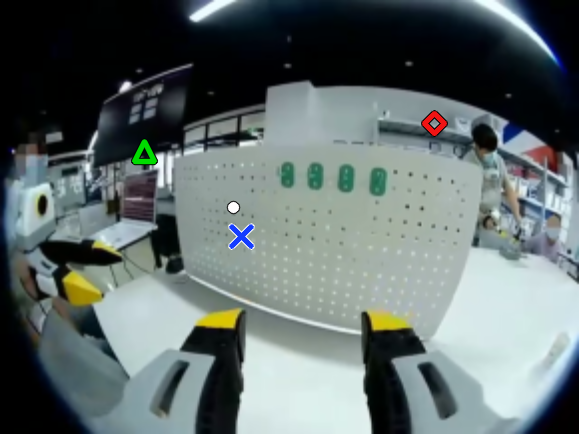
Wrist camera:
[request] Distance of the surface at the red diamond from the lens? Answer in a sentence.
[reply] I'd estimate 2.010 m.
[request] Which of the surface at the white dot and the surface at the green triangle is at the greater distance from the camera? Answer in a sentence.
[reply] The surface at the green triangle is more distant.
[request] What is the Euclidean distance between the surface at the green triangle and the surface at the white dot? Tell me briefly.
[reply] Just about 0.533 m.
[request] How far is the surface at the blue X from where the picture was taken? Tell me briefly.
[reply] Looks like 0.398 m.
